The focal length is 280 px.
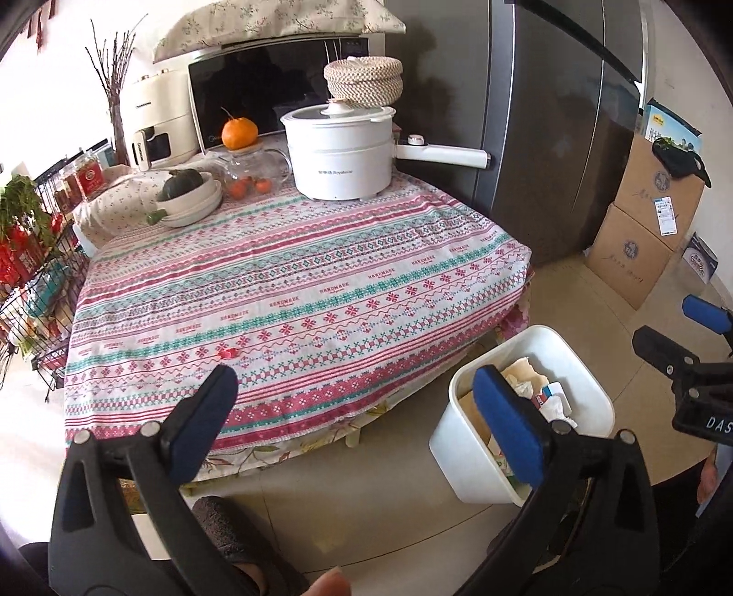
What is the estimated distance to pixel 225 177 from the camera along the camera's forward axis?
564mm

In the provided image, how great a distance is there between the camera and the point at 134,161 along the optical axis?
1.886 ft

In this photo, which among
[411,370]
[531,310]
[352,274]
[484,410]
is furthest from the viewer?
[531,310]

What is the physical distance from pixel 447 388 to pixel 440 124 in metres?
0.669

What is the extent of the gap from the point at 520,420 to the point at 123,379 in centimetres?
41.2

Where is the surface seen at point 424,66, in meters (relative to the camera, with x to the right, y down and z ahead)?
(0.196, -0.624, 0.590)

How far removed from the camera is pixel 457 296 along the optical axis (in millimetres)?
357

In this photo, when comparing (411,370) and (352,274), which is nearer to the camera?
(411,370)

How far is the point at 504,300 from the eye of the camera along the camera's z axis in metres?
0.359

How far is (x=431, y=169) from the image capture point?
759mm

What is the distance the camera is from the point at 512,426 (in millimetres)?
74

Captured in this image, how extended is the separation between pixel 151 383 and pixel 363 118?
513 mm

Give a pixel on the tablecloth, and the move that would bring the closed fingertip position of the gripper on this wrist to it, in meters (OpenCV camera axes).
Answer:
[293,293], offset (-0.084, -0.028, 0.251)

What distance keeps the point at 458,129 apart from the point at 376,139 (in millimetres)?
271

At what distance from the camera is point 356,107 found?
1.655 feet

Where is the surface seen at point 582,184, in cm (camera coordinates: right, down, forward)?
(72.1, -32.9, 62.5)

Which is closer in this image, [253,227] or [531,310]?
[253,227]

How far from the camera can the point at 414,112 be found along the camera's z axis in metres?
0.737
